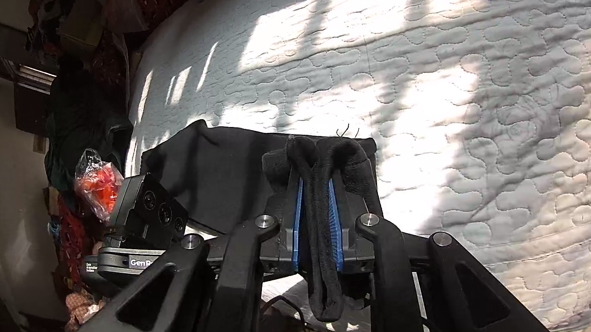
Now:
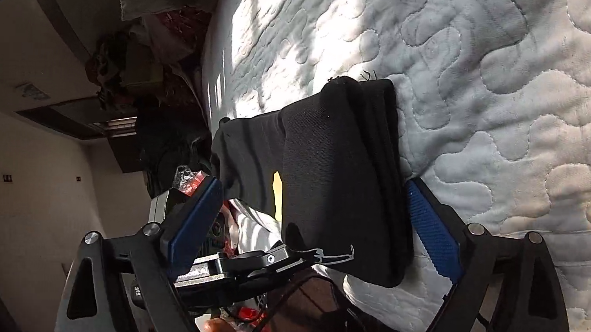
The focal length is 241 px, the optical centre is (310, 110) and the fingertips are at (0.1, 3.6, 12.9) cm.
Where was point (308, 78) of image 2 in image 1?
[386, 118]
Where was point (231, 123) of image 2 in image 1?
[229, 130]
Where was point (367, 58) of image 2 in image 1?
[467, 122]
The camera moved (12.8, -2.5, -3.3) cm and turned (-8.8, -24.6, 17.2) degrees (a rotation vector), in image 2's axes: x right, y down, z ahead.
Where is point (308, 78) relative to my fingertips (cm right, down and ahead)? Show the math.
Same point in image 1: (386, 118)
Lens distortion: small
Corrected for the turn = (386, 118) rotated by (8.8, 24.6, -17.2) degrees = (521, 29)
Shift in x = 521 - 308 = 213 px
Pixels from centre = 521 - 310 = 211 px
Depth = (focal length × move right - pixels from centre × move ahead) / shift = (241 × 12.8 - 211 × (-3.3)) / 213 = (3084.8 - (-696.3)) / 213 = 3781.1 / 213 = 17.8 cm
Right of the camera = (x - centre x) × depth / focal length = (308 - 310) × 17.8 / 241 = -0.1 cm
Down from the camera = (y - centre y) × depth / focal length = (78 - 110) × 17.8 / 241 = -2.4 cm
From the fingertips = (right, down, depth) - fingertips = (-0.1, -2.4, 17.8) - (0.1, 3.6, 12.9) = (-0.2, -6.0, 4.9) cm
Is that point where the fingertips would close? no
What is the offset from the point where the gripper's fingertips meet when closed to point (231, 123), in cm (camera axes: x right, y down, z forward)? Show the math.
Same point in image 1: (229, 130)
Lens distortion: small
Corrected for the turn = (229, 130) rotated by (8.8, 24.6, -17.2) degrees = (338, 100)
Shift in x = 338 - 231 = 107 px
Pixels from centre = 338 - 310 = 28 px
Depth = (focal length × move right - pixels from centre × move ahead) / shift = (241 × 12.8 - 28 × (-3.3)) / 107 = (3084.8 - (-92.4)) / 107 = 3177.2 / 107 = 29.7 cm
Right of the camera ≈ -10.1 cm
Down from the camera ≈ 1.6 cm
From the fingertips = (right, down, depth) - fingertips = (-10.1, 1.6, 29.7) - (0.1, 3.6, 12.9) = (-10.2, -2.0, 16.8) cm
Is that point where the fingertips would close? no
